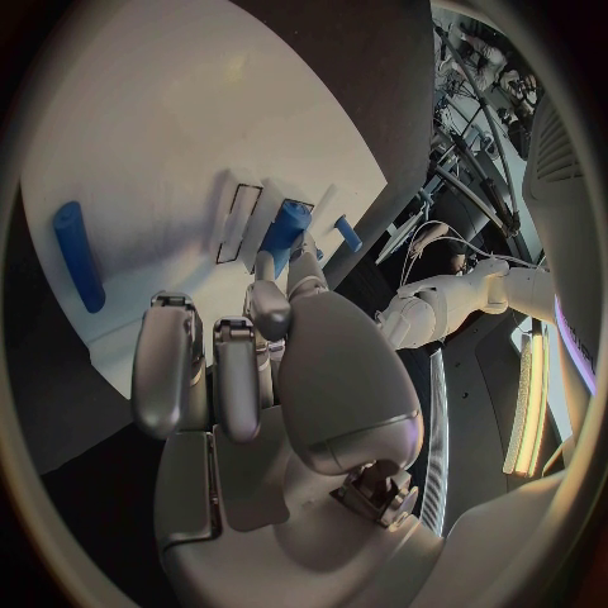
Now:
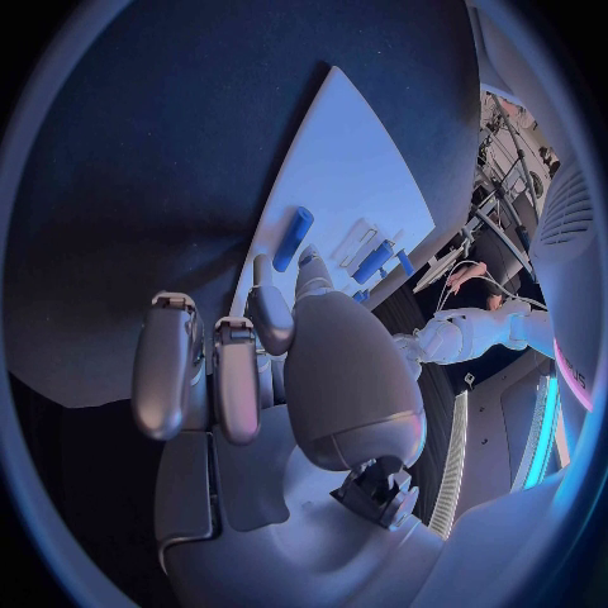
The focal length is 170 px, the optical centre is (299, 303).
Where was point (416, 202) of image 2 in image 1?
[344, 136]
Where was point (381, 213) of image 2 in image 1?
[273, 157]
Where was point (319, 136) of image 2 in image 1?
out of view
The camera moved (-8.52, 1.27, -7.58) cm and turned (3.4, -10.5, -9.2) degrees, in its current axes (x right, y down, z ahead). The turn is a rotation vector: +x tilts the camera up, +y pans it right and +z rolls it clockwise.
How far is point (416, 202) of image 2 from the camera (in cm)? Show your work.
Match in image 1: (344, 136)
Lens distortion: too large to triangulate
Depth by eye ≈ 19.3 cm
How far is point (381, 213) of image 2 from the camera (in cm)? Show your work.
Match in image 1: (273, 157)
Lens distortion: too large to triangulate
Depth by eye ≈ 17.9 cm
